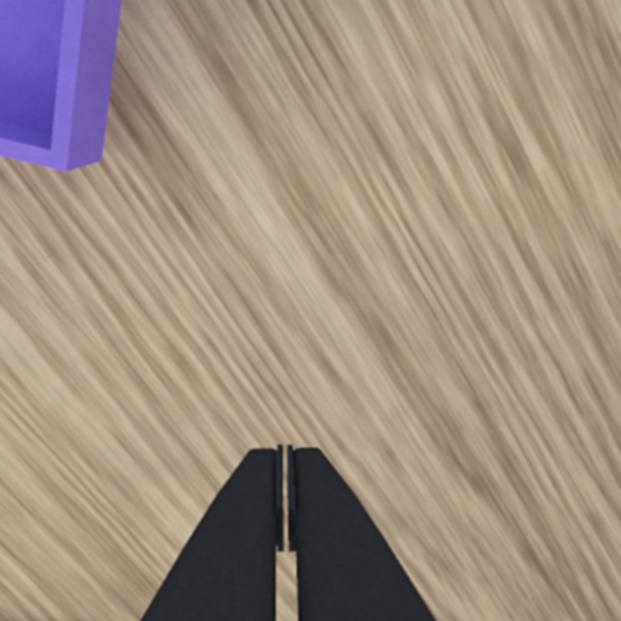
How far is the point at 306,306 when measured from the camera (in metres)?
0.243

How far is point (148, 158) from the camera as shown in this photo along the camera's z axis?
22.2 cm

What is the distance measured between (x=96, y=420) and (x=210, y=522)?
0.172 m

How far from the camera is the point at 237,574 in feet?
0.299

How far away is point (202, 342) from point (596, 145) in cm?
17.0

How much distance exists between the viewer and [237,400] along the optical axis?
0.840ft

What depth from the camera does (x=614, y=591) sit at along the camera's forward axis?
297 millimetres

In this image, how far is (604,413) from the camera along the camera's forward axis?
263 millimetres

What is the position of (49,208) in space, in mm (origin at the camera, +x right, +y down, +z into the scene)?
(-101, -39, 227)

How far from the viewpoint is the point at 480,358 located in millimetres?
253

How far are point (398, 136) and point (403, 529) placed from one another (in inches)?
7.05

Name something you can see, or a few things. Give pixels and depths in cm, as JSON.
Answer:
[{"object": "tray", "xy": [7, 39], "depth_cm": 20.4}]

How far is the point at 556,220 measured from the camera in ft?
0.769

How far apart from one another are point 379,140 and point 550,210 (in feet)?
0.237

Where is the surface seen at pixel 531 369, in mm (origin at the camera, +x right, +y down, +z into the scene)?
(94, 25, 255)
